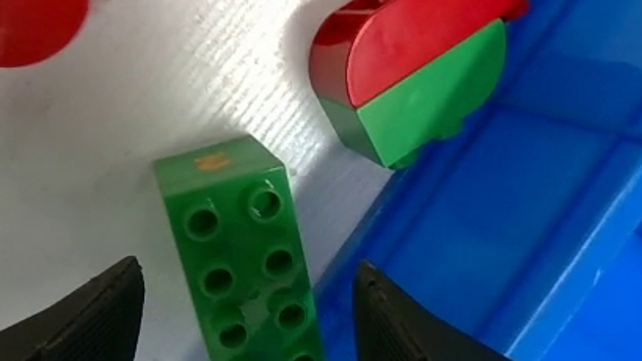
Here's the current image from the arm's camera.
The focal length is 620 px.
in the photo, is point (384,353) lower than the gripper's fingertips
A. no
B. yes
B.
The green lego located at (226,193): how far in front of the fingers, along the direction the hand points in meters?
0.016 meters
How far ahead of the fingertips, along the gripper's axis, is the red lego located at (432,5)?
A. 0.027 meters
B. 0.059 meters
B.
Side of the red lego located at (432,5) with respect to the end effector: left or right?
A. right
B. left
A.
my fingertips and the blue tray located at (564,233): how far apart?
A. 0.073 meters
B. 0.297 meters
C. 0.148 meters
A.
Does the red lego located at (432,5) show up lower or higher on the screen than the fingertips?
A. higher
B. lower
A.
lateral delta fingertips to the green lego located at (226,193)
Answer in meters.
left 0.005 meters
